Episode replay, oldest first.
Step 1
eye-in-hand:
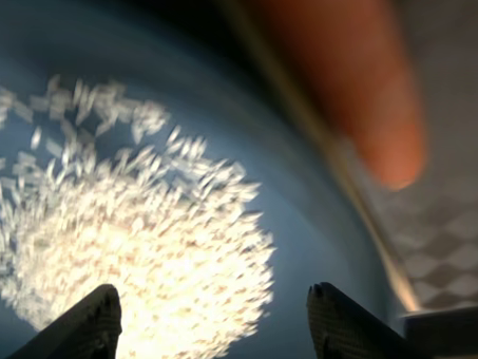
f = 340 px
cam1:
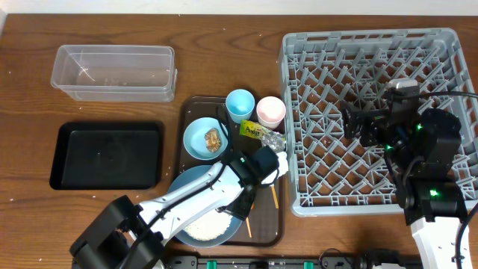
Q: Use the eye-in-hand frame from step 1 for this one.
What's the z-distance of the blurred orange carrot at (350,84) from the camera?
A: 103 millimetres.
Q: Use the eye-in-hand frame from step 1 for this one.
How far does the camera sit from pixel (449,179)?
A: 120 millimetres.
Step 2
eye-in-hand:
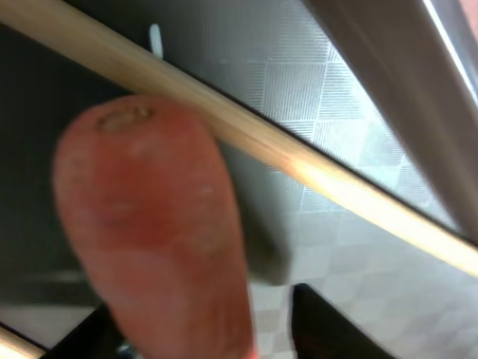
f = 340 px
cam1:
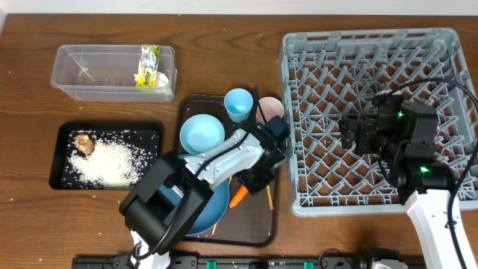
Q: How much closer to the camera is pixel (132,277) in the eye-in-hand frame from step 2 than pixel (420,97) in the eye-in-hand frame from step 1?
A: 43 millimetres.
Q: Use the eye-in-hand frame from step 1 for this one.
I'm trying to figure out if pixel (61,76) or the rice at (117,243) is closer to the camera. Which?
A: Pixel (61,76).
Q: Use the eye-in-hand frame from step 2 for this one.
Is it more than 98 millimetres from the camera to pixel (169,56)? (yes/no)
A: No.
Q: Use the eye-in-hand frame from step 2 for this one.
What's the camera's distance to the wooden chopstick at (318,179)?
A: 85 millimetres.
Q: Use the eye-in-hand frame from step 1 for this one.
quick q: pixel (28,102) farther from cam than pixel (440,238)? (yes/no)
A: No.
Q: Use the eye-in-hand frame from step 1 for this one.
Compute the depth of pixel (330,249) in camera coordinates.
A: 136 millimetres.
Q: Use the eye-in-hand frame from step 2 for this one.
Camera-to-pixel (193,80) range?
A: 66 millimetres.
